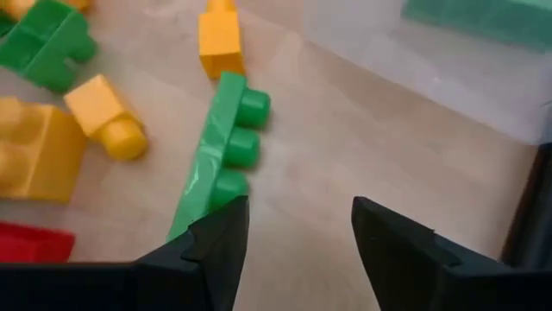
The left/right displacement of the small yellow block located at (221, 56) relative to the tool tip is five centimetres to the left.
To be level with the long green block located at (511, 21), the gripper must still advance fourteen centimetres.
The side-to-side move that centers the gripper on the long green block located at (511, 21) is seventeen centimetres to the right.
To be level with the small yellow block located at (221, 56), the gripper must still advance twelve centimetres.
